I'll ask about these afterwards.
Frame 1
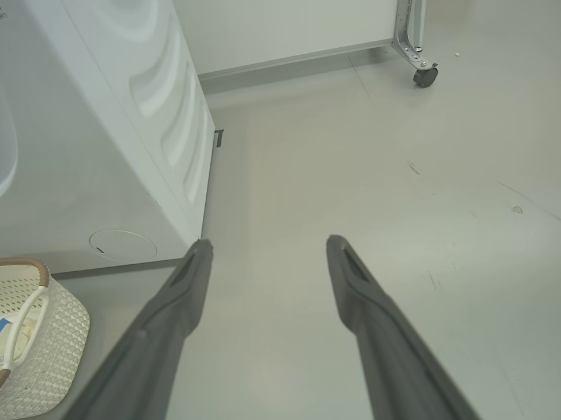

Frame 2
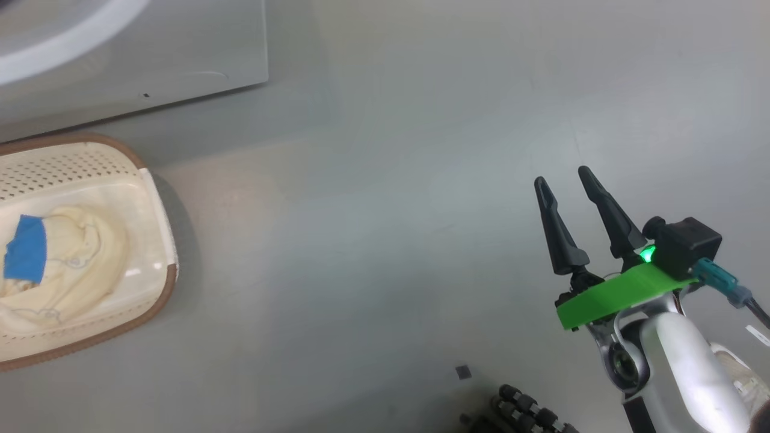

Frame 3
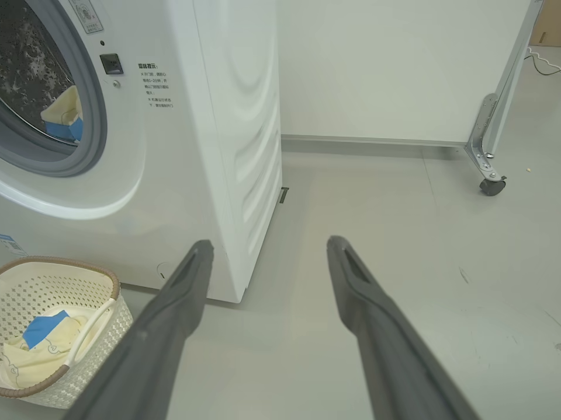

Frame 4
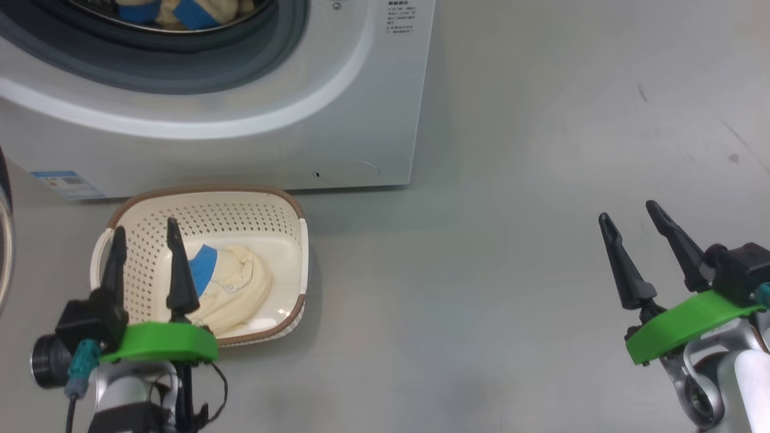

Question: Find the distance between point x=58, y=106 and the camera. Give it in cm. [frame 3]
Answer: 50.8 cm

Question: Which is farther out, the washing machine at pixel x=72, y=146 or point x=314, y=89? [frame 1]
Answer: point x=314, y=89

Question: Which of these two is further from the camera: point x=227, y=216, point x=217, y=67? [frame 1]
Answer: point x=217, y=67

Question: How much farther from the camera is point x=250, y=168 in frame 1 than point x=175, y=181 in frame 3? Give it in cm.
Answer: 31.1 cm

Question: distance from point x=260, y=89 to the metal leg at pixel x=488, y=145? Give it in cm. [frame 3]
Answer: 79.9 cm

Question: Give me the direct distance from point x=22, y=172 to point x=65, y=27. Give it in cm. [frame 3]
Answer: 31.4 cm

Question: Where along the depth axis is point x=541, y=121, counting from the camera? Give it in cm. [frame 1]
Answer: 67.7 cm

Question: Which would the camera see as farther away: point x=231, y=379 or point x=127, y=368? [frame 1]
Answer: point x=231, y=379

